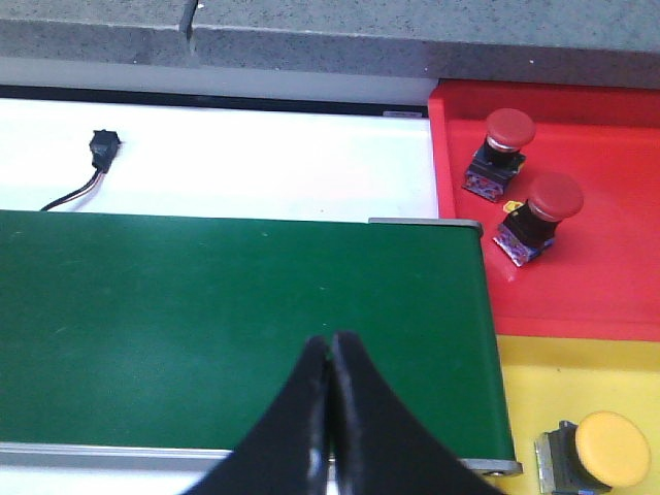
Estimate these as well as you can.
**Question:** In the tool frame, what is the left/right and up/down move toward the smooth yellow plastic button seen at [613, 448]? No need to be exact.
**Answer:** right: 145 mm and down: 126 mm

**Question:** I need to point straight at the yellow tray seen at [558, 378]. How much left/right, how much up/down? No need to be exact.
**Answer:** right: 159 mm and down: 151 mm

**Question:** Relative to the gripper, where exactly is the red button seen at [509, 126]: left/right, above/below, ahead/behind? No need to be exact.
**Answer:** right: 133 mm, up: 13 mm and forward: 294 mm

**Question:** what's the forward distance to the smooth yellow plastic button seen at [613, 448] from the fingertips along the tool axis
No need to be exact.
**Answer:** approximately 114 mm

**Question:** What's the lateral misalignment of the red tray seen at [592, 288] relative to the jaws? No need to be exact.
**Answer:** right: 202 mm

